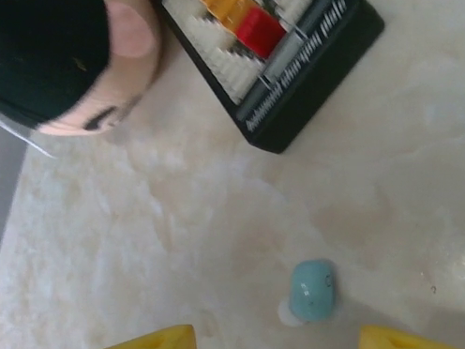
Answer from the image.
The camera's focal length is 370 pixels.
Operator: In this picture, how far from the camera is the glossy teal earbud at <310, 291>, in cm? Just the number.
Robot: 13
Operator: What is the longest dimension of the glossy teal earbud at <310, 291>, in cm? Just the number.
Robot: 2
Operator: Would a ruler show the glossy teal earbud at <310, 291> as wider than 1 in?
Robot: No.
